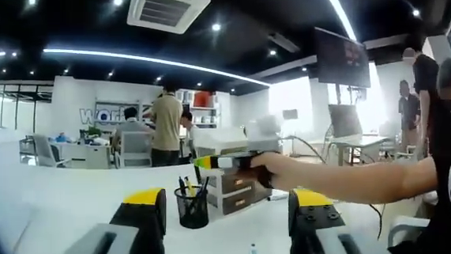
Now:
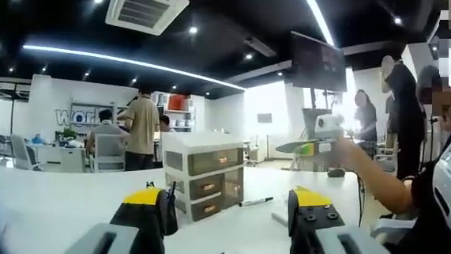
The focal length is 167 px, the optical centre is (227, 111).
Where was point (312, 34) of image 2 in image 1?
[334, 29]
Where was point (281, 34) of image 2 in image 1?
[304, 29]
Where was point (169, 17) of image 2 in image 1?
[191, 16]
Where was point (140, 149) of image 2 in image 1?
[166, 145]
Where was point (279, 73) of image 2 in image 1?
[304, 69]
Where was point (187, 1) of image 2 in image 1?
[208, 0]
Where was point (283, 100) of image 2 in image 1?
[308, 96]
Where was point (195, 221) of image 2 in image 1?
[226, 214]
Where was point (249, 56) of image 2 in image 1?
[273, 52]
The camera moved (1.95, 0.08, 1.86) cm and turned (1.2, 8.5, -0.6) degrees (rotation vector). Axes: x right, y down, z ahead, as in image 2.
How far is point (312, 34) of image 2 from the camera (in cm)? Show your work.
In image 1: (334, 29)
Lens distortion: too large to triangulate
Estimated depth ~ 293.9 cm
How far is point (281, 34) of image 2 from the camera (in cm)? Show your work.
In image 1: (304, 29)
Lens distortion: too large to triangulate
Estimated depth ~ 309.0 cm
